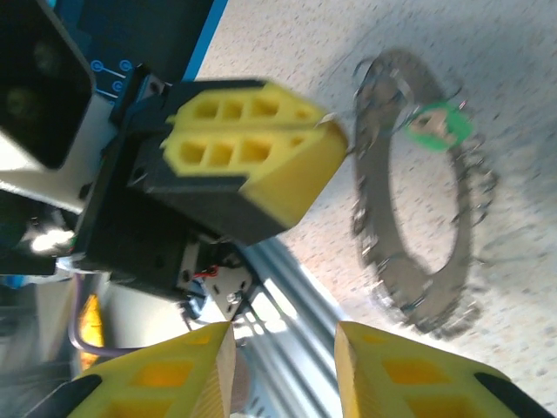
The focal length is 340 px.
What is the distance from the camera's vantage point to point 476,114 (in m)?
0.239

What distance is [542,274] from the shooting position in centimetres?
19.9

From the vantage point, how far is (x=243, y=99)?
12.9 cm

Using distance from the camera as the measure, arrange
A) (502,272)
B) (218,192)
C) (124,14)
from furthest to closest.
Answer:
1. (124,14)
2. (502,272)
3. (218,192)

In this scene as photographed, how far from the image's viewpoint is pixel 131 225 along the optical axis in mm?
131

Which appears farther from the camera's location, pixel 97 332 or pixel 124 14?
pixel 97 332

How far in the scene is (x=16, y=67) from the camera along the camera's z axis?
9.2 cm

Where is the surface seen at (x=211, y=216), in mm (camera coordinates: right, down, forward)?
(-26, 1, 130)

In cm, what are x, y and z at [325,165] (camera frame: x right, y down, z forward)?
(1.6, -1.6, 12.1)

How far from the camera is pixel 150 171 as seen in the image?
0.122 meters

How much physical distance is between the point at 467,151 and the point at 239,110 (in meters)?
0.184

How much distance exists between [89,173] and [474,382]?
0.472 feet

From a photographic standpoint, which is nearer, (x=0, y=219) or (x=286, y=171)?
(x=286, y=171)

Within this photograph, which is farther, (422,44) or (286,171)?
(422,44)

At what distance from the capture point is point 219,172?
115 millimetres

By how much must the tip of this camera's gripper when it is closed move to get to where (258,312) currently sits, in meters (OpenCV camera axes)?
(-0.025, 0.073, 0.276)

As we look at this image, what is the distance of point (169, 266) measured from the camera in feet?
0.486

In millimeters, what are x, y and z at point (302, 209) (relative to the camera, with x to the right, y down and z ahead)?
(8, -1, 127)

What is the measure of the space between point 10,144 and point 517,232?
254 millimetres

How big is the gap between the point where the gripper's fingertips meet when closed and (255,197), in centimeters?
4.6

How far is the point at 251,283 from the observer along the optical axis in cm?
37.9

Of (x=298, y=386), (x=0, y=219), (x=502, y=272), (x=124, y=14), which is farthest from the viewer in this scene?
(x=124, y=14)

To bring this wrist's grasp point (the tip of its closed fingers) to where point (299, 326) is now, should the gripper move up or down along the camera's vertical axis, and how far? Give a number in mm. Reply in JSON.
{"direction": "down", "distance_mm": 75}

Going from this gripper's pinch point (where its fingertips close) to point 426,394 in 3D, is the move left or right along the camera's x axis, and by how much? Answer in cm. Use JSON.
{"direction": "right", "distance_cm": 2.4}

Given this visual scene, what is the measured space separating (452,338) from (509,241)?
7.4 centimetres

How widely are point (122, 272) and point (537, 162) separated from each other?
0.239 meters

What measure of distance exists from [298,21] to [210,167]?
0.348 metres
